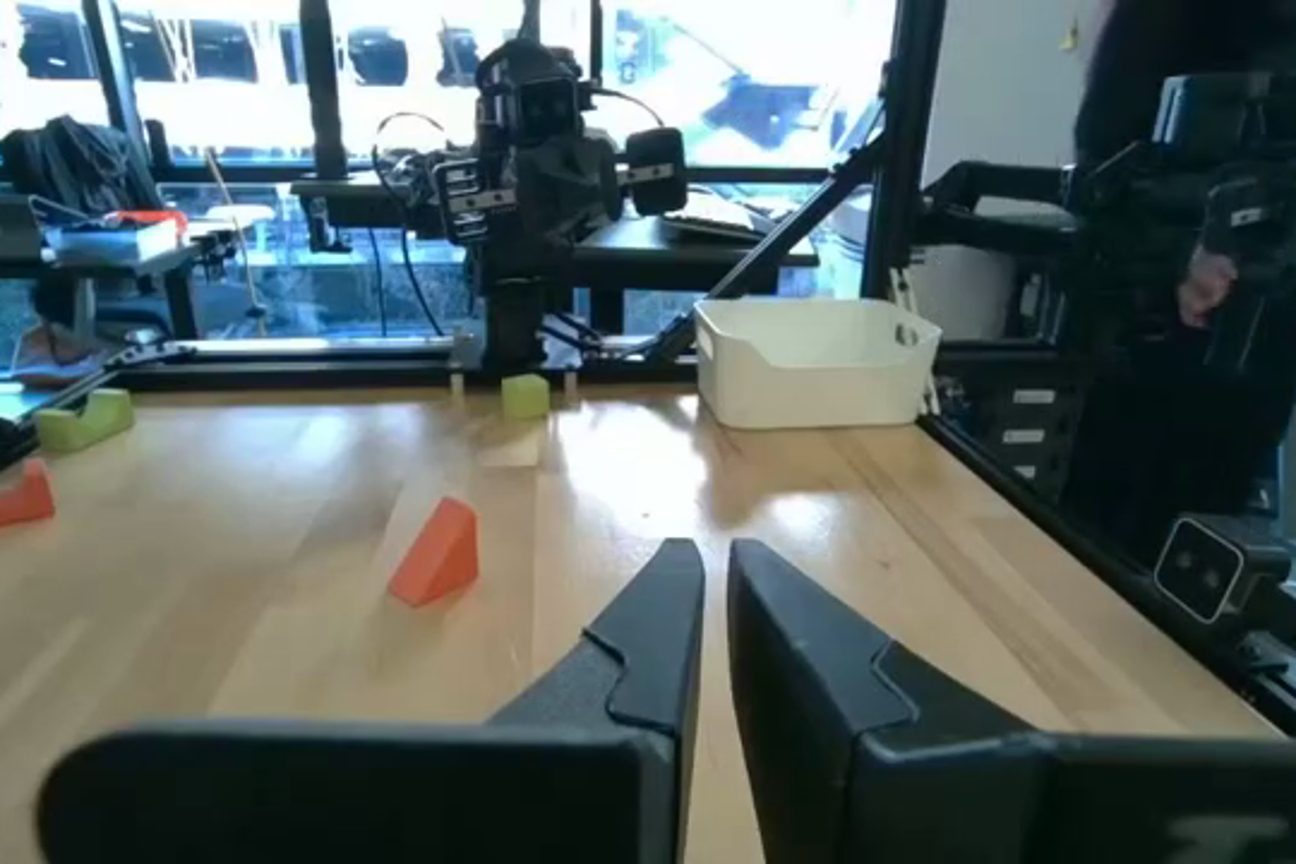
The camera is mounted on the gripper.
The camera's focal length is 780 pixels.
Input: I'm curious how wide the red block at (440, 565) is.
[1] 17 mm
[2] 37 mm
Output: 2
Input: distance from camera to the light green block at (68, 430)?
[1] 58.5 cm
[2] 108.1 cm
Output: 1
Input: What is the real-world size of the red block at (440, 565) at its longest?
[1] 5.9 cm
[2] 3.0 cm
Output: 1
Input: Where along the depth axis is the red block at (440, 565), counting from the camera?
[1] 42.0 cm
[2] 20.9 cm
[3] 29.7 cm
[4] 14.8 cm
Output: 1
